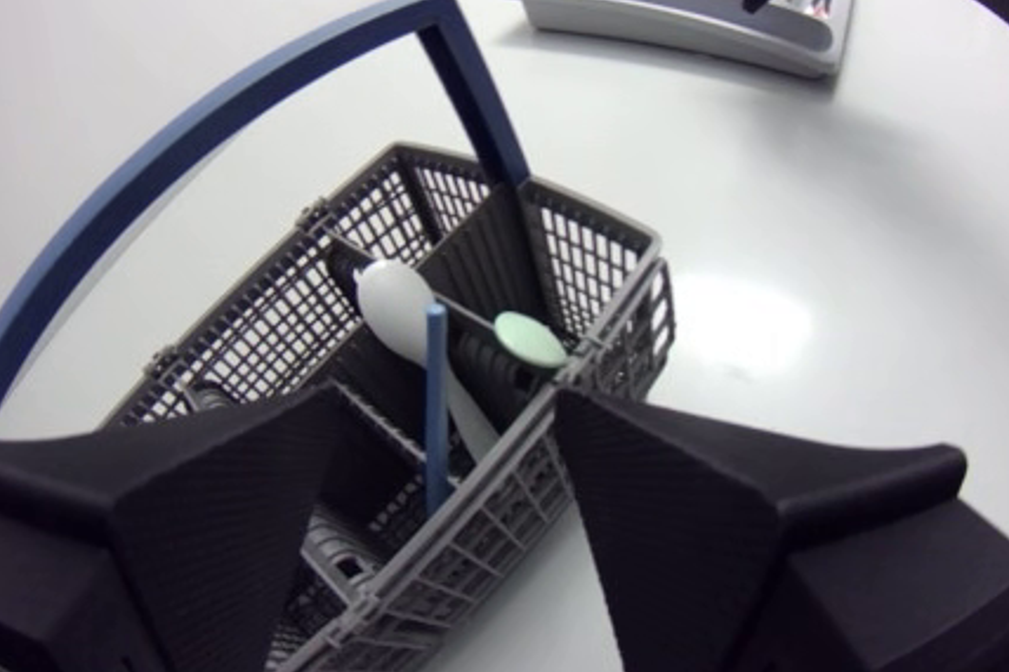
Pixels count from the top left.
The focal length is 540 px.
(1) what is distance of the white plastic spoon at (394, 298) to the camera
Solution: 193 mm
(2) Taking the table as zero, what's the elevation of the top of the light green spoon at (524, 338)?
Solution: 136 mm
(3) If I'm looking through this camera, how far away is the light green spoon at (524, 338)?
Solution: 154 mm
